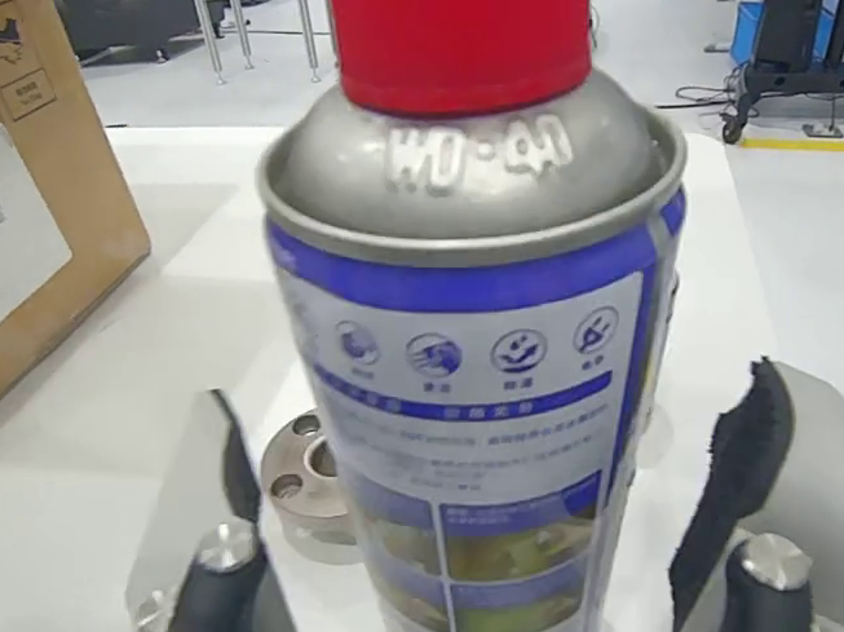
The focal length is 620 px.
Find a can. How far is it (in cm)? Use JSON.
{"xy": [474, 340], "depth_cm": 7.7}
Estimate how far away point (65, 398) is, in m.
0.294
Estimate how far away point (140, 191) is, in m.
0.464
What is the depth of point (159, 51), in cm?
363.1
